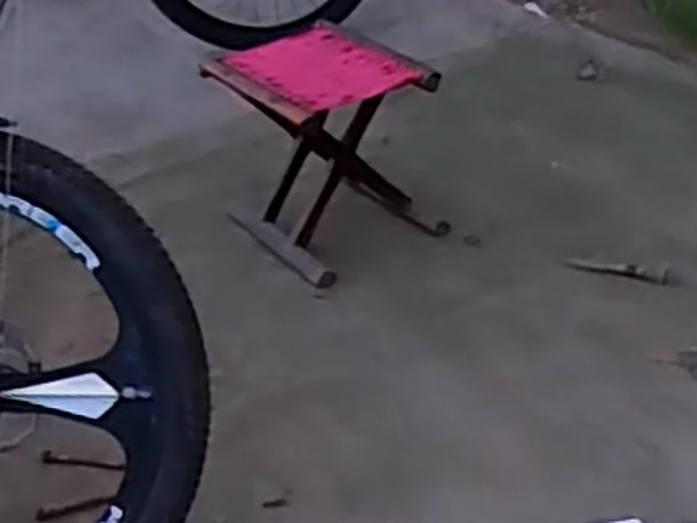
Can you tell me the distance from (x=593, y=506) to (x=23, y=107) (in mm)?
1578

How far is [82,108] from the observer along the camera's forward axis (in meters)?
2.222

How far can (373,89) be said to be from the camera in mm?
1476

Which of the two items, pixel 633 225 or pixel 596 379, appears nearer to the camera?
pixel 596 379

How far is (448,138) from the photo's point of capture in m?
1.852

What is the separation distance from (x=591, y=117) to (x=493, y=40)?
0.496 m

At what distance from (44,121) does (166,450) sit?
130.0 centimetres

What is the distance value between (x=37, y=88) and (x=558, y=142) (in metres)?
1.199

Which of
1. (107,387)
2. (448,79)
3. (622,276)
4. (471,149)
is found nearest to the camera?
(107,387)

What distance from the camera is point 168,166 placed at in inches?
70.17

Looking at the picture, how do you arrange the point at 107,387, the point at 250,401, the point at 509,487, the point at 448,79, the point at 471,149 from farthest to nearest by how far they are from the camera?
the point at 448,79
the point at 471,149
the point at 250,401
the point at 509,487
the point at 107,387

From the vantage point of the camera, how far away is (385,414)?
1302 mm

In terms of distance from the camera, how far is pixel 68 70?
2372mm

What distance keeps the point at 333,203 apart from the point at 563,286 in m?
0.426

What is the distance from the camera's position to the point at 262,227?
5.420 ft

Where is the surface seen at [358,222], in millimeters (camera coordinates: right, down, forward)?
(16, -65, 1666)

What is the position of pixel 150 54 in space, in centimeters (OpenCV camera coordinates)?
(-47.1, -49.2, 241.2)

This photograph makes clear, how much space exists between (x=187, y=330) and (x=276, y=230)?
0.659 m

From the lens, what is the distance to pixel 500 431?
1239 mm

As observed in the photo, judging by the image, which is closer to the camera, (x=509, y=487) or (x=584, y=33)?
(x=509, y=487)

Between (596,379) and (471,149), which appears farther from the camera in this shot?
(471,149)

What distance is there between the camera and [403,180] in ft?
6.076

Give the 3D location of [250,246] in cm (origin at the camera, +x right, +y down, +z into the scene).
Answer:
(-15.8, -2.4, 162.2)
